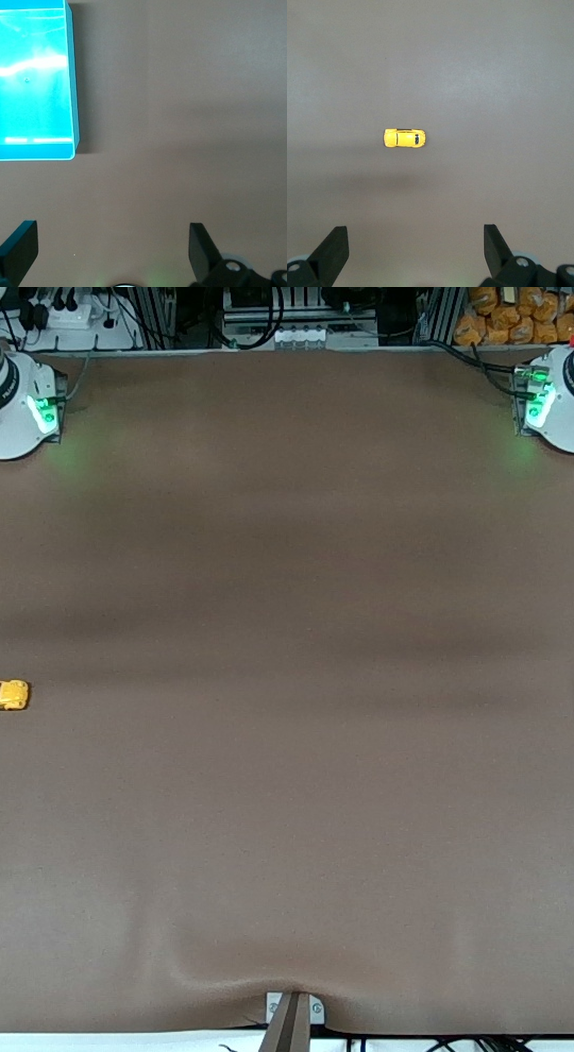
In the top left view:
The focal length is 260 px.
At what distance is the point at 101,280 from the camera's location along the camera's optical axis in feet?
2.310

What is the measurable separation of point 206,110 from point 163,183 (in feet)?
0.672

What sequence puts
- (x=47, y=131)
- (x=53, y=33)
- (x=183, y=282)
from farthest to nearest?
(x=183, y=282) → (x=47, y=131) → (x=53, y=33)

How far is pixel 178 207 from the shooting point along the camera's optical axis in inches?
26.13

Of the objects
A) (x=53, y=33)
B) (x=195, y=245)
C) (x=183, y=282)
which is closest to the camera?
(x=195, y=245)

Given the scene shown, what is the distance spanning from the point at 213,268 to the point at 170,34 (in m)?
0.538

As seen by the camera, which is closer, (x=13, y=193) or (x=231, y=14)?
(x=231, y=14)

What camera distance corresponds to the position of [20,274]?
12.9cm

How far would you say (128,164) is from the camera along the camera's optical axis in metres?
0.629

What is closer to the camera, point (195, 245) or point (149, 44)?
point (195, 245)

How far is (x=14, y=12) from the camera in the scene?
0.536 m

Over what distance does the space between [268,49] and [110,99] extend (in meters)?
0.371

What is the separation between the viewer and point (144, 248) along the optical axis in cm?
68.7

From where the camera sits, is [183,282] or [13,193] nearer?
[13,193]

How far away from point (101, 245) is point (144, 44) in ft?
1.685

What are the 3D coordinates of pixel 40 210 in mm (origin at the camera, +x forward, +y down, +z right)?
(646, 172, -264)

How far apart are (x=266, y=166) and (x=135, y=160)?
322 millimetres

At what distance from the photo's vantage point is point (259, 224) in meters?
0.687

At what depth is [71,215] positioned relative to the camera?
0.653 metres

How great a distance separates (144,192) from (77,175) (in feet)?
0.564

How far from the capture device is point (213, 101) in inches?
23.81

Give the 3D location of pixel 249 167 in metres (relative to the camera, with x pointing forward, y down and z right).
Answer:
(0.648, 0.059, 0.260)

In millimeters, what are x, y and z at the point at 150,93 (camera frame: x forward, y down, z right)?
(593, -115, 16)
